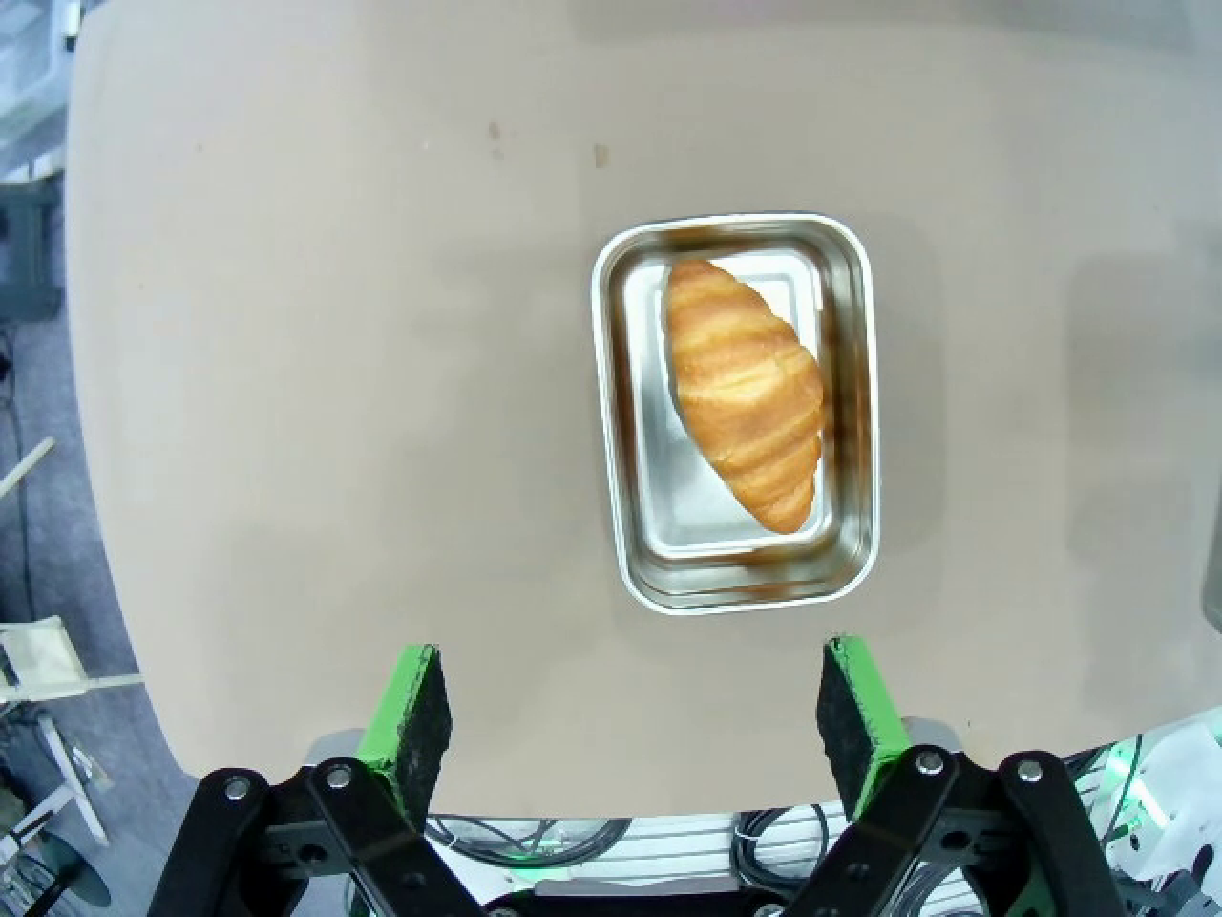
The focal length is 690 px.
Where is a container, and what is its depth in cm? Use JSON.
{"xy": [694, 553], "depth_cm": 38.4}
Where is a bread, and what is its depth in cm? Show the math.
Pixel: (749, 383)
Edge pixels: (668, 280), (813, 482)
Size in the image = √((813 - 668)² + (482 - 280)²) = 249 px
Real size ≈ 12.2 cm
Depth = focal length × real size / size in the image = 690 × 12.2 / 249 = 33.8 cm
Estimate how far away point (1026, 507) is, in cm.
36.7
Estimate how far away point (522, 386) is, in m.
0.367
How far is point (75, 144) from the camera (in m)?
0.342
